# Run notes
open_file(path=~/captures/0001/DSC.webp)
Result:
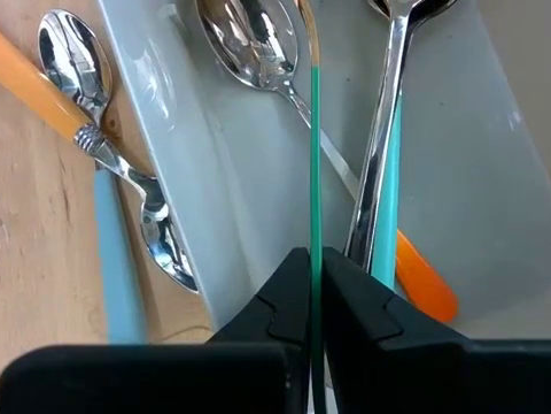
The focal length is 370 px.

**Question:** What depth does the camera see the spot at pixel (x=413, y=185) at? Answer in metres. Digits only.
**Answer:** 0.159

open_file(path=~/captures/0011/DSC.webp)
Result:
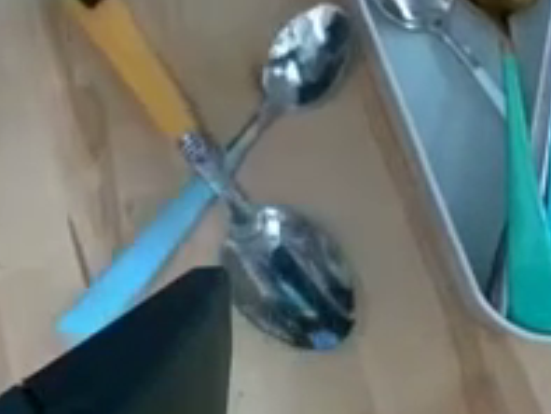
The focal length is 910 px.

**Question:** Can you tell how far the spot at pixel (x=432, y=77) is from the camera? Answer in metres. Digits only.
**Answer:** 0.348

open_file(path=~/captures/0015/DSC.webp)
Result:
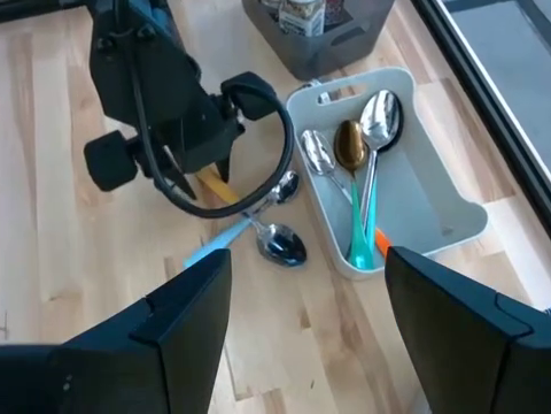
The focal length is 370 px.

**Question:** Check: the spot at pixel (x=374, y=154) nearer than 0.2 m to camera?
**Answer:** Nope

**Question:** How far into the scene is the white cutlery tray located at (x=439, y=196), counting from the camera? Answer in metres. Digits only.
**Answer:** 0.386

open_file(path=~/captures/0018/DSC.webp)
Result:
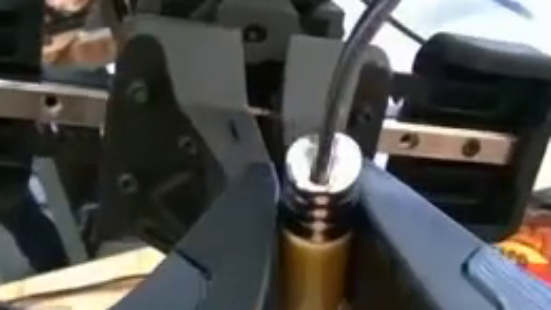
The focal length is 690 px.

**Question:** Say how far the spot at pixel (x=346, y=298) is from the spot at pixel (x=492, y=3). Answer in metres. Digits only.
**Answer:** 3.647

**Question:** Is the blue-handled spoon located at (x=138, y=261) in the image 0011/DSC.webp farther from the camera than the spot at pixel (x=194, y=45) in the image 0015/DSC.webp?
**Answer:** Nope

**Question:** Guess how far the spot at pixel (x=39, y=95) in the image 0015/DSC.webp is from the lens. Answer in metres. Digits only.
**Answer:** 0.493

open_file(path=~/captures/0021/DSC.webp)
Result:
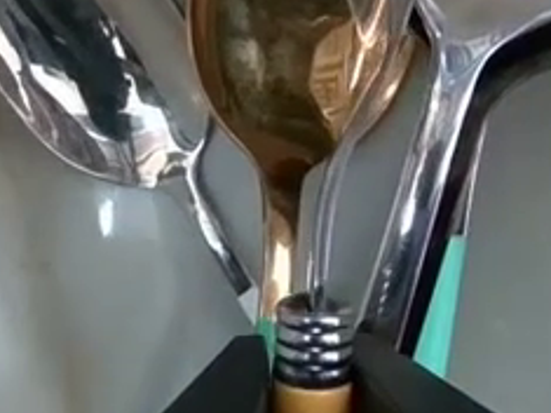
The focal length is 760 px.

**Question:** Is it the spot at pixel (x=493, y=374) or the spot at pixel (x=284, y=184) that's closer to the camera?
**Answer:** spot at pixel (x=284, y=184)

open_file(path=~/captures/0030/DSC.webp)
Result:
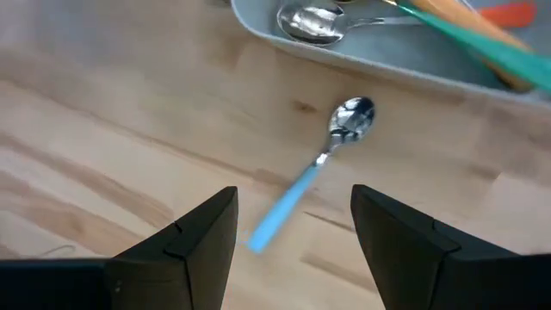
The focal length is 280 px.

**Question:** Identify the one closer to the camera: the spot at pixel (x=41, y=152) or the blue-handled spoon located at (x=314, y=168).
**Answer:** blue-handled spoon located at (x=314, y=168)

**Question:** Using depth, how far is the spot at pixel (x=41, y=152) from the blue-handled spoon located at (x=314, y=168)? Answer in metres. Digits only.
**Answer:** 0.286

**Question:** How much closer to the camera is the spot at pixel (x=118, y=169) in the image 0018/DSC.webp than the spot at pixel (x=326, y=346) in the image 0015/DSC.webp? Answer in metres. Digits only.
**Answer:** 0.191

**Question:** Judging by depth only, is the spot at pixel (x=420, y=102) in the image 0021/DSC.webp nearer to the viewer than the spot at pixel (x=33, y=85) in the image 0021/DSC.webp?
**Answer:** Yep

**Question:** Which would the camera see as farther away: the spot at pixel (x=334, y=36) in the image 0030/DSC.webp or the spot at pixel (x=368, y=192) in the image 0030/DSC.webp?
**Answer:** spot at pixel (x=334, y=36) in the image 0030/DSC.webp

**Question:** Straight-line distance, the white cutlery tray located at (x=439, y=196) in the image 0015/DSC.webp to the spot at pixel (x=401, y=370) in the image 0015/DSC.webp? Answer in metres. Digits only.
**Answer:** 0.177

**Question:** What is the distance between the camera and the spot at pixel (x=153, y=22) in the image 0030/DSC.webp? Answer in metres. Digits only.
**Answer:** 0.248

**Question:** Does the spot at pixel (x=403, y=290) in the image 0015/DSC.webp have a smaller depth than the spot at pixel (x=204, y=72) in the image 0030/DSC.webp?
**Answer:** Yep

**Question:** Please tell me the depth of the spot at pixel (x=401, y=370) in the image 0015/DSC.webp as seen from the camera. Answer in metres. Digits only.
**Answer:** 0.351

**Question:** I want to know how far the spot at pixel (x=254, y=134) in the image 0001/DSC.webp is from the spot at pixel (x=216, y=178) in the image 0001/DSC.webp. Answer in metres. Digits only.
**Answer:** 0.025

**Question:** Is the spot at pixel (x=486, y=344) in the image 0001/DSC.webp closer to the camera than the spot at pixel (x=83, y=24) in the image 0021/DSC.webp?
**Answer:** Yep

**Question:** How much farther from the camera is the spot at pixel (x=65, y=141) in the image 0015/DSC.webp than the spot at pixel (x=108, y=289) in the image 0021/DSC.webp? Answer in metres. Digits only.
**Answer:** 0.319

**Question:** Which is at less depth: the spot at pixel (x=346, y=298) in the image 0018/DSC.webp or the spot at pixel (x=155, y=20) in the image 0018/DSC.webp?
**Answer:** spot at pixel (x=346, y=298) in the image 0018/DSC.webp

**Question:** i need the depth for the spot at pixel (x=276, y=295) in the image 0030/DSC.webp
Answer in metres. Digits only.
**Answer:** 0.259

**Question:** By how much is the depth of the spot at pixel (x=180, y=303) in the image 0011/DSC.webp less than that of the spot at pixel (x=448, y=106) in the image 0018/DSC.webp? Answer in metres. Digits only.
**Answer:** 0.112

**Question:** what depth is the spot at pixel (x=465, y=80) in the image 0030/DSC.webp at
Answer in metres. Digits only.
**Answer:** 0.200

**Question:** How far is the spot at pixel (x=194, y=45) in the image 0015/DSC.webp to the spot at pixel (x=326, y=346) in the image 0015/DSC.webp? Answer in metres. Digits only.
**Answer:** 0.420

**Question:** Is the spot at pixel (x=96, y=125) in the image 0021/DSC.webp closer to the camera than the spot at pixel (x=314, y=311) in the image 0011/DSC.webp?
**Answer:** Yep

